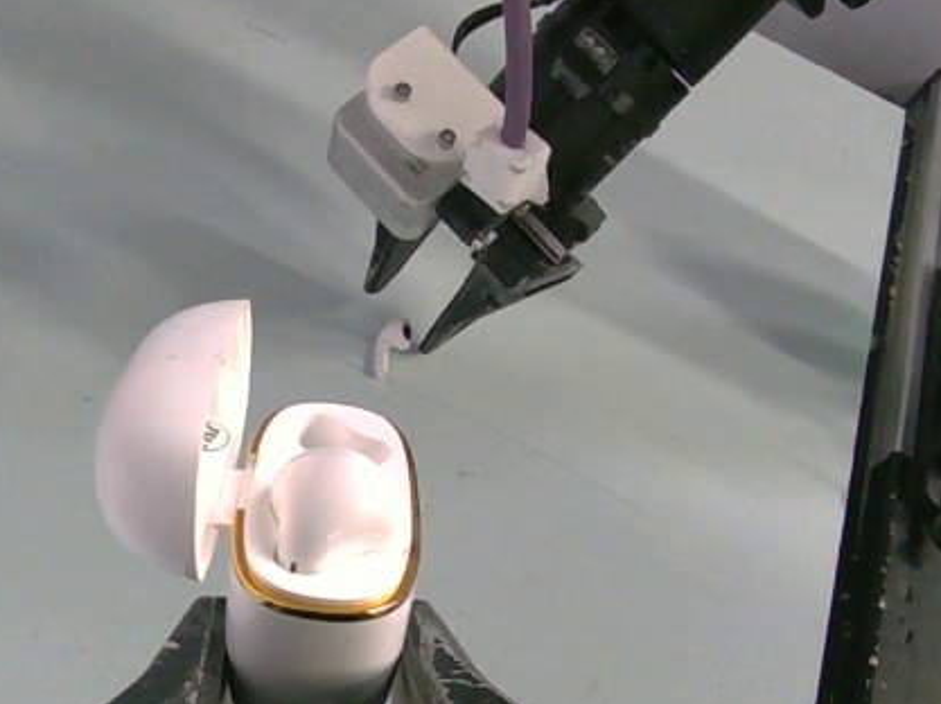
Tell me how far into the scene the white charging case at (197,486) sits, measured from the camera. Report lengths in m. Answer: Roughly 0.107 metres
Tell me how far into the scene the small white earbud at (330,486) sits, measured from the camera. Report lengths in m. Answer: Roughly 0.112 metres
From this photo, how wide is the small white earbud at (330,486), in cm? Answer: Roughly 1.3 centimetres
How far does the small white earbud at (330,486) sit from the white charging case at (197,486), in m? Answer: Roughly 0.015 metres
